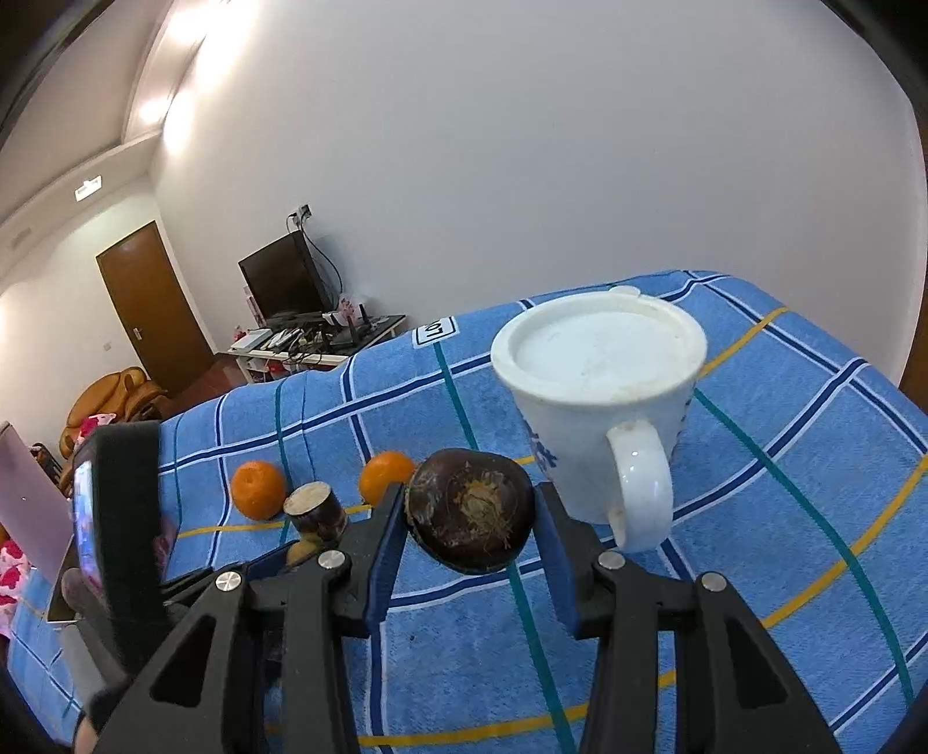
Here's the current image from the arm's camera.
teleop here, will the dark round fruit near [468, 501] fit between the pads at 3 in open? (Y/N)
Y
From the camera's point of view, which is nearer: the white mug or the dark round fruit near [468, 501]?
dark round fruit
